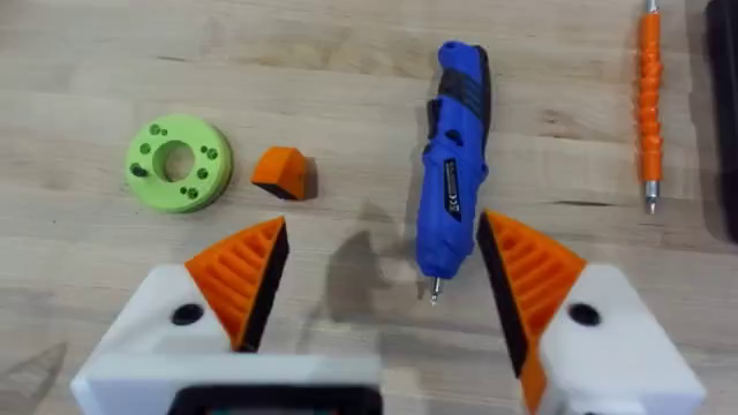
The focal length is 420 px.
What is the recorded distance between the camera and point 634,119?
39.0 centimetres

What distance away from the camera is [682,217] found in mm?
376

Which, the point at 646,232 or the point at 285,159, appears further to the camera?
the point at 646,232

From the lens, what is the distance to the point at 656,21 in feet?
1.279

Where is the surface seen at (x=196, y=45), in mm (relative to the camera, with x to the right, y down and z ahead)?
(-173, -152, 410)

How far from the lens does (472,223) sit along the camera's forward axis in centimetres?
34.5

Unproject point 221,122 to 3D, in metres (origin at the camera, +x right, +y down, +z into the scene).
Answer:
(-0.144, -0.074, 0.398)

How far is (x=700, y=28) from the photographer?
0.402 metres

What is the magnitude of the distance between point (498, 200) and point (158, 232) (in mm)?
311

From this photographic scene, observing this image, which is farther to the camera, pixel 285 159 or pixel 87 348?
pixel 87 348

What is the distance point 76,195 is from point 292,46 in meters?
0.245

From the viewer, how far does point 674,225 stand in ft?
1.230

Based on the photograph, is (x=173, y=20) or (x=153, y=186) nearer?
(x=153, y=186)

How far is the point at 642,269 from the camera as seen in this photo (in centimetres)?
37.0

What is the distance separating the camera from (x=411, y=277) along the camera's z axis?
1.225 ft

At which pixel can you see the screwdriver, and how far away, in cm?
(453,173), 34.1 cm

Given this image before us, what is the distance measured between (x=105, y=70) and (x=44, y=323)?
0.241 meters

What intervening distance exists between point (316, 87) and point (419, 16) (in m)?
0.121
